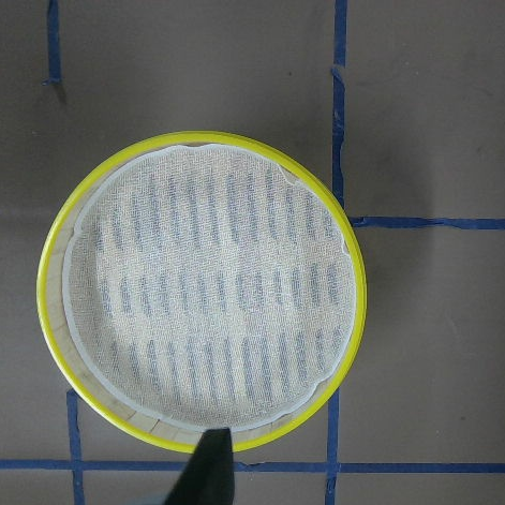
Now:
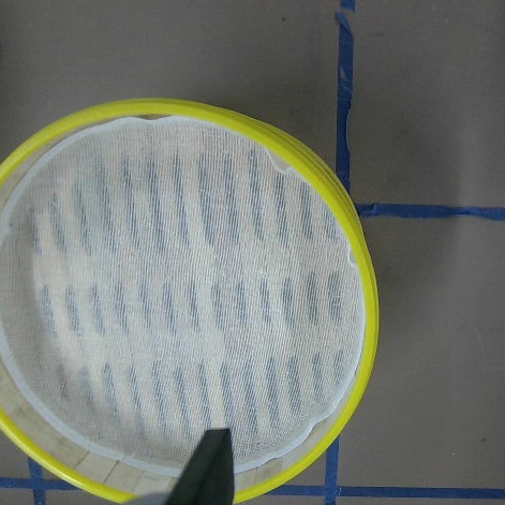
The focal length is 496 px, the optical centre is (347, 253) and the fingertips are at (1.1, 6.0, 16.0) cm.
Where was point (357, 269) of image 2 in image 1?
[350, 258]
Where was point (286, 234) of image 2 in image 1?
[294, 233]
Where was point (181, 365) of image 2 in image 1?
[211, 340]
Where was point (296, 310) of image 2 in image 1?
[302, 294]
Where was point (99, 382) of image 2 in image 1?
[144, 355]
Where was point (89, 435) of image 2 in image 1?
[135, 399]
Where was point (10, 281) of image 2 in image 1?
[78, 273]
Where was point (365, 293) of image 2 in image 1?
[356, 278]
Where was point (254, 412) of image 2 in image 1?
[269, 379]
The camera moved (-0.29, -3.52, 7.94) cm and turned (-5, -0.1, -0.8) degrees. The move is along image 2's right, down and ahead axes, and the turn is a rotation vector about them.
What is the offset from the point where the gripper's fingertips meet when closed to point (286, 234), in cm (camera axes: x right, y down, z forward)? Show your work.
Same point in image 1: (294, 233)
Lens distortion: small
Corrected for the turn = (294, 233) rotated by (5, 0.1, 0.8) degrees = (295, 189)
Shift in y = 189 - 234 = -45 px
Pixels from centre = 189 - 253 = -64 px
Depth = (focal length × move down - pixels from centre × move ahead) / shift = (496 × (-3.52) - (-64) × 7.94) / (-45) = (-1745.92 - (-508.16)) / (-45) = -1237.76 / (-45) = 27.5 cm
Right of the camera = (x - centre x) × depth / focal length = (286 - 347) × 27.5 / 496 = -3.4 cm
Down from the camera = (y - centre y) × depth / focal length = (234 - 253) × 27.5 / 496 = -1.1 cm
From the fingertips = (right, down, depth) - fingertips = (-3.4, -1.1, 27.5) - (1.1, 6.0, 16.0) = (-4.5, -7.1, 11.5) cm
If I closed now, would that point be between the fingertips? no
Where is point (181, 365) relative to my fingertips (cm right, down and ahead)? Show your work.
Same point in image 1: (211, 340)
Lens distortion: small
Corrected for the turn = (211, 340) rotated by (5, 0.1, 0.8) degrees = (213, 294)
Shift in y = 294 - 365 = -71 px
Pixels from centre = 294 - 253 = 41 px
Depth = (focal length × move down - pixels from centre × move ahead) / shift = (496 × (-3.52) - 41 × 7.94) / (-71) = (-1745.92 - 325.54) / (-71) = -2071.46 / (-71) = 29.2 cm
Right of the camera = (x - centre x) × depth / focal length = (181 - 347) × 29.2 / 496 = -9.8 cm
Down from the camera = (y - centre y) × depth / focal length = (365 - 253) × 29.2 / 496 = 6.6 cm
From the fingertips = (right, down, depth) - fingertips = (-9.8, 6.6, 29.2) - (1.1, 6.0, 16.0) = (-10.9, 0.6, 13.2) cm
If I closed now, would that point be between the fingertips? no
